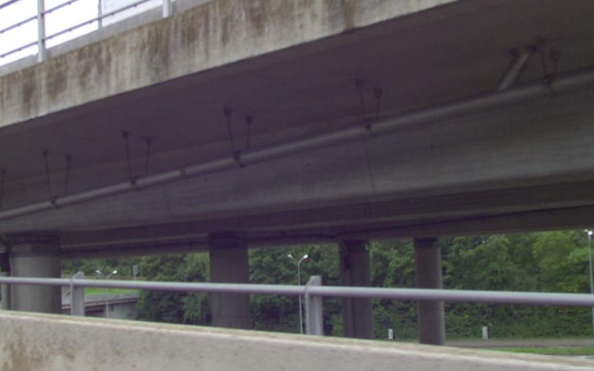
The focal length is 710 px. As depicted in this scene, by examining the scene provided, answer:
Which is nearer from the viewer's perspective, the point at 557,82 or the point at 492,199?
the point at 557,82

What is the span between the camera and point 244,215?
1267cm

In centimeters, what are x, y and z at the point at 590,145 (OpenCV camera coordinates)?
(334, -42, 875)

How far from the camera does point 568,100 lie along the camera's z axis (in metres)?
8.78

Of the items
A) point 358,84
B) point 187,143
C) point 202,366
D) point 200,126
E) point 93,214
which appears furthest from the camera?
point 202,366

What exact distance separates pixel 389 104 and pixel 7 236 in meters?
9.89

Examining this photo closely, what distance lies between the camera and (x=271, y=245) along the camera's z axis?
2973 cm

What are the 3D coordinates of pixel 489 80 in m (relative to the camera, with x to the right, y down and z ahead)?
(2.24, -1.19, 8.87)

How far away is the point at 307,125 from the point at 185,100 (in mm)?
2138

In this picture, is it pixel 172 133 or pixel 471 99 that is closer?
pixel 471 99

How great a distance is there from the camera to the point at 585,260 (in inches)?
3017

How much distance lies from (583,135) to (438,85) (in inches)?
68.5

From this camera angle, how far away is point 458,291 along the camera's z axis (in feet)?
12.6

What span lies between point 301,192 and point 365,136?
8.20 feet

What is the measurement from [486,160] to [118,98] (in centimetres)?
467

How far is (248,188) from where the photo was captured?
11.4 m

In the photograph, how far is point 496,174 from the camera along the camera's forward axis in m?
9.40

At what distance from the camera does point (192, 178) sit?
10.1 meters

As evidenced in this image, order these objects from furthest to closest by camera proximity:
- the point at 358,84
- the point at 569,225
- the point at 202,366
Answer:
the point at 202,366
the point at 569,225
the point at 358,84

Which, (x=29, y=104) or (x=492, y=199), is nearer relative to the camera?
(x=29, y=104)

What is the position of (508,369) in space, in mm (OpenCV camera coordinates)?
(15562, 13387, 54409)

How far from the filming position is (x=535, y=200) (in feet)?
53.6

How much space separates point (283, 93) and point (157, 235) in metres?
14.4
